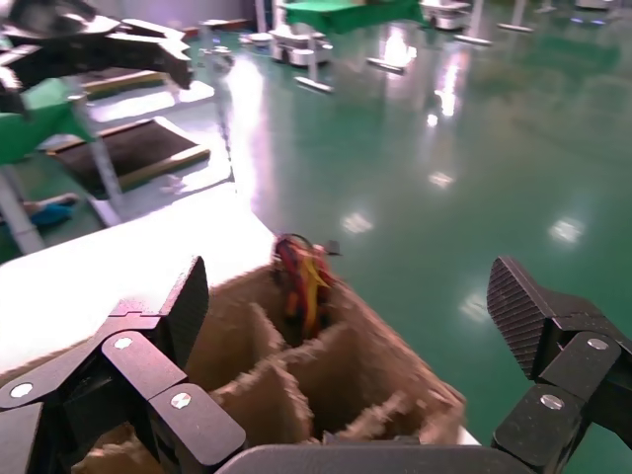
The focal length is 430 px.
**Question:** Estimate the distance from the camera to the cardboard box at x=292, y=384. Report lengths in m. Roughly is fine. Leave out the unit.
**Answer:** 0.4

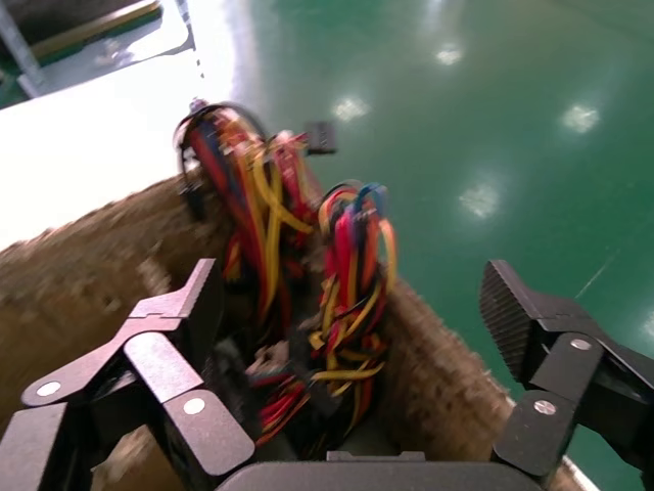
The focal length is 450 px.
**Question:** Estimate the distance from the camera to the spot at pixel x=271, y=207. Report lengths in m. Roughly is fine. Leave out the unit.
**Answer:** 0.2

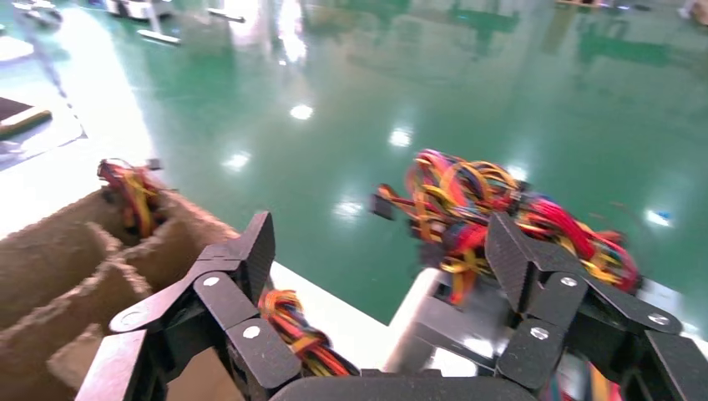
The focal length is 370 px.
**Question:** Estimate the distance from the camera to the spot at pixel x=200, y=101. Report lengths in m. Roughly is fine. Leave out the unit.
**Answer:** 2.7

